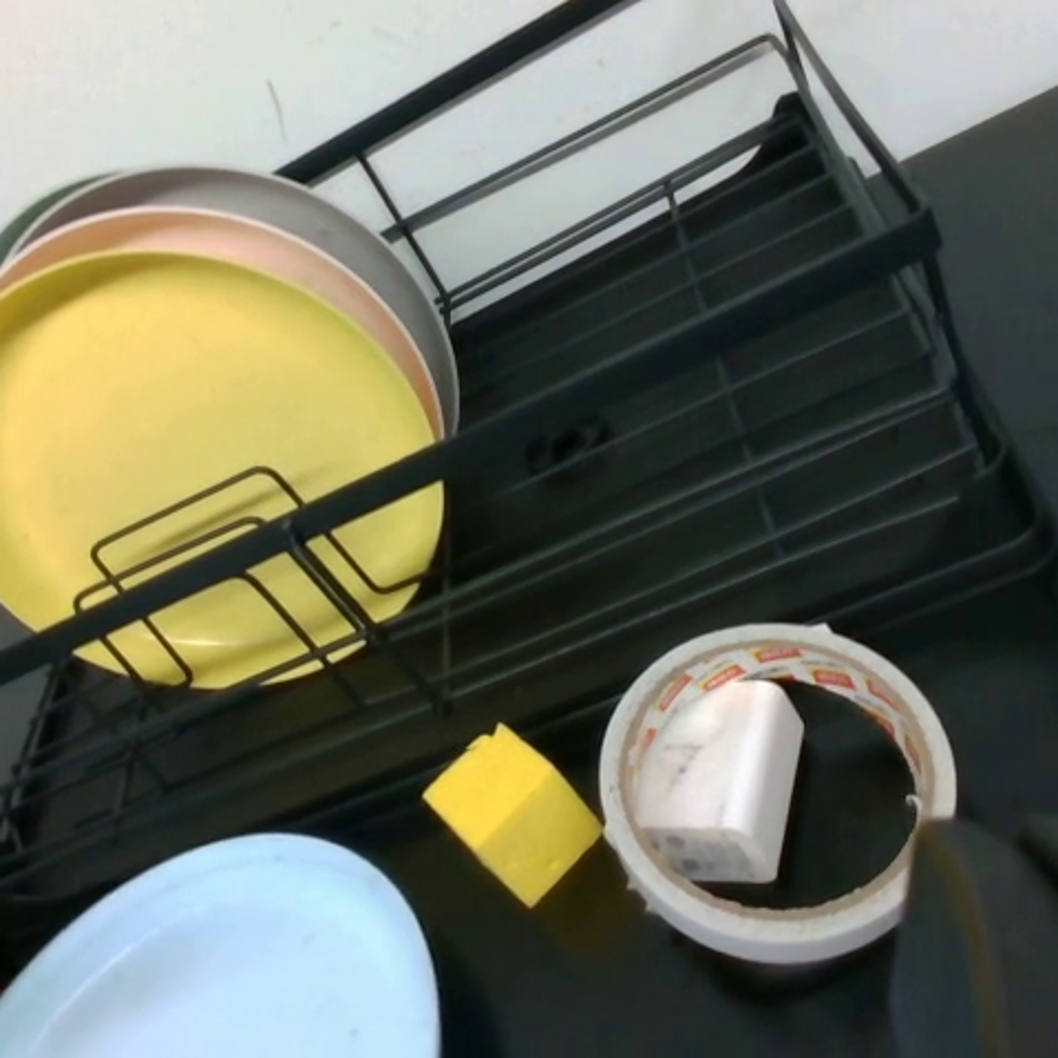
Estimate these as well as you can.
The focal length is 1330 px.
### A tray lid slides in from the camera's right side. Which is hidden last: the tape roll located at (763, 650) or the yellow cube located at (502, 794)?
the yellow cube

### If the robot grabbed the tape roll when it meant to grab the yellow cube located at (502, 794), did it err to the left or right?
right

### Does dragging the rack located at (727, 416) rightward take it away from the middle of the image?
yes

